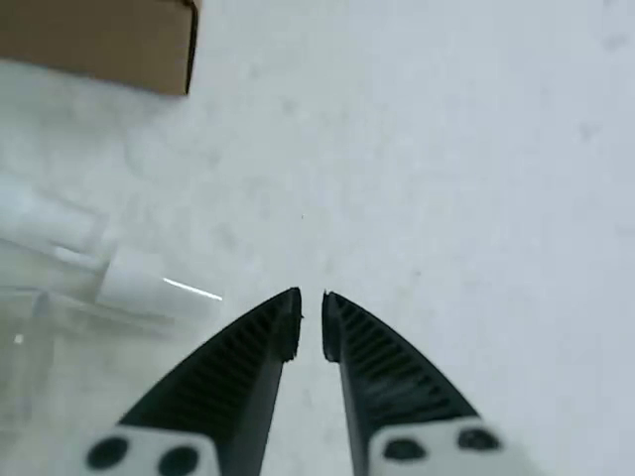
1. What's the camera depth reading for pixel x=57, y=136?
177 mm.
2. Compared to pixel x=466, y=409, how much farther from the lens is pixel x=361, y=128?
151 mm.
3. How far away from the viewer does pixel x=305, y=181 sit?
214 mm.
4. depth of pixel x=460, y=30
286 mm.
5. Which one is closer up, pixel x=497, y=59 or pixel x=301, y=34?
Pixel x=301, y=34.
